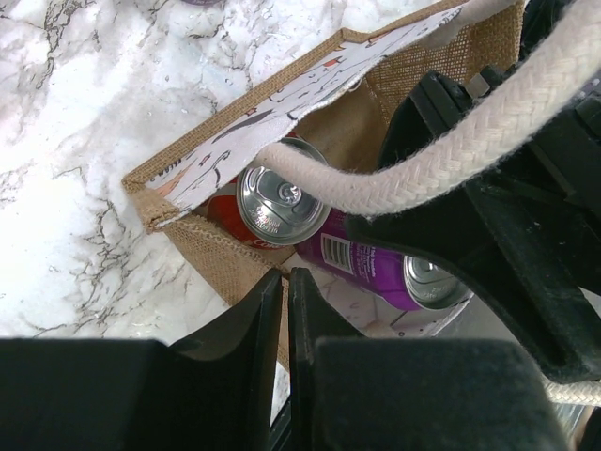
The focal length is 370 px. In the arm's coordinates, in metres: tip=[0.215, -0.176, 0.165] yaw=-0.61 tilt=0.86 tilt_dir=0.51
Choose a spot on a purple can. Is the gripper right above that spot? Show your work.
Purple can: pixel (371, 263)
Spot straight below the gripper: (203, 232)
Error right in the picture ≈ 0.051 m
Error up in the picture ≈ -0.002 m
Picture right, in the arm's axes = (cos(yaw), sin(yaw)) = (cos(-0.61), sin(-0.61)) = (0.820, -0.573)
Picture up, in the arm's axes = (-sin(yaw), cos(yaw)) = (0.573, 0.820)
Move = error right × picture right + error up × picture up = 0.051 × (0.820, -0.573) + (-0.002) × (0.573, 0.820) = (0.041, -0.031) m
Goal = tip + move = (0.215, -0.176) + (0.041, -0.031) = (0.256, -0.207) m
Length of the move = √(0.041² + (-0.031)²) = 0.051 m
Lined up (within 0.02 m)? 0.051 ≥ 0.02, so no
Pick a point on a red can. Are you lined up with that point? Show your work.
Red can: pixel (272, 202)
Spot straight below the gripper: (203, 232)
Error right in the picture ≈ 0.009 m
Error up in the picture ≈ 0.028 m
Picture right, in the arm's axes = (cos(yaw), sin(yaw)) = (cos(-0.61), sin(-0.61)) = (0.820, -0.573)
Picture up, in the arm's axes = (-sin(yaw), cos(yaw)) = (0.573, 0.820)
Move = error right × picture right + error up × picture up = 0.009 × (0.820, -0.573) + 0.028 × (0.573, 0.820) = (0.023, 0.018) m
Goal = tip + move = (0.215, -0.176) + (0.023, 0.018) = (0.238, -0.158) m
Length of the move = √(0.023² + 0.018²) = 0.029 m
Lined up (within 0.02 m)? 0.029 ≥ 0.02, so no
